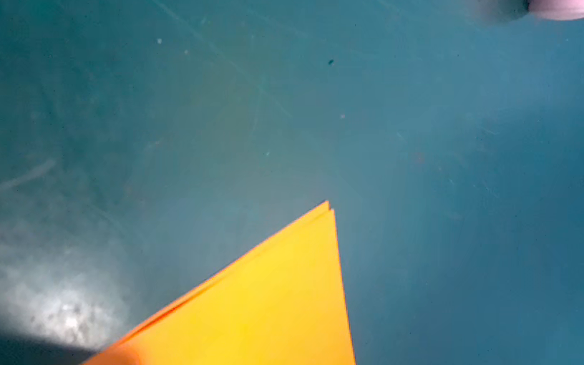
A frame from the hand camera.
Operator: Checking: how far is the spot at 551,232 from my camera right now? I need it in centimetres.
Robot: Depth: 35.5 centimetres.
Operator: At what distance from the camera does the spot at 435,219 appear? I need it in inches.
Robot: Around 8.1 inches.
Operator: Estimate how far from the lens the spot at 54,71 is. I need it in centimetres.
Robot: Around 7.0 centimetres.
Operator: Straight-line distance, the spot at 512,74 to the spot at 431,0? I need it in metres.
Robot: Roughly 0.093 metres.
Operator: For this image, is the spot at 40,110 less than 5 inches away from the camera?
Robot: Yes
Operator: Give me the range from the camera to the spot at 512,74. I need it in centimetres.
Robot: About 25.5 centimetres from the camera.
